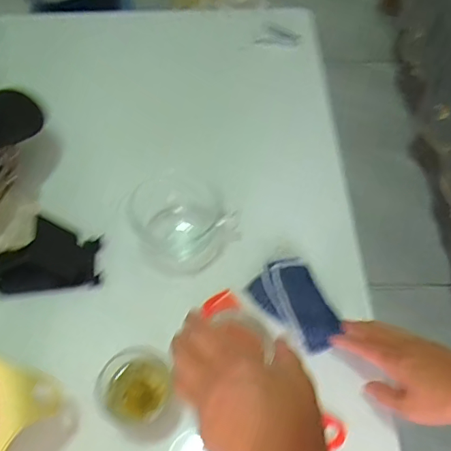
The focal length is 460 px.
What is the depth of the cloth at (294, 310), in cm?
53.9
